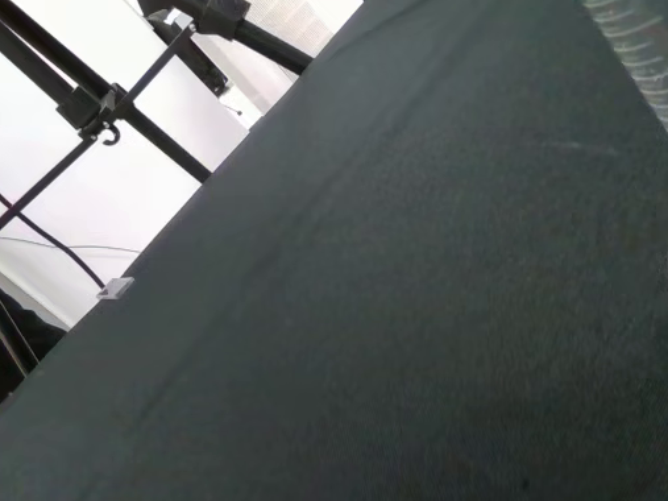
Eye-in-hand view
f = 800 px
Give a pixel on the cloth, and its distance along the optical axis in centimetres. <334, 351>, 27.4 cm
